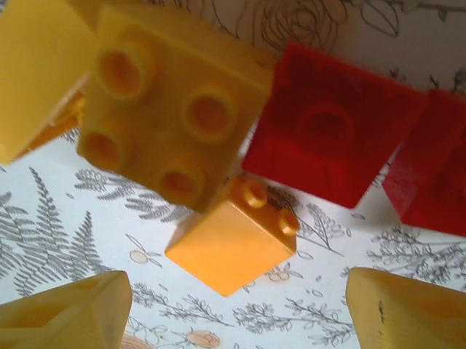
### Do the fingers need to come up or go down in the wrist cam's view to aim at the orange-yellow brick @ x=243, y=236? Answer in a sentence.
To face the orange-yellow brick @ x=243, y=236 head-on, the arm should shift in its camera frame up.

